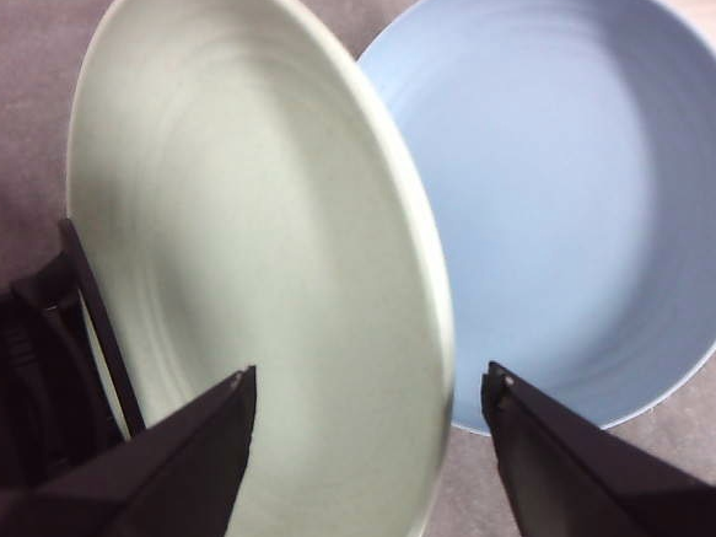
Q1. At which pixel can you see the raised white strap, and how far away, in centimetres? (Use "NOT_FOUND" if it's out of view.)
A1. NOT_FOUND

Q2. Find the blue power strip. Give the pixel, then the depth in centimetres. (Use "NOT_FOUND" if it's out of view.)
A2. NOT_FOUND

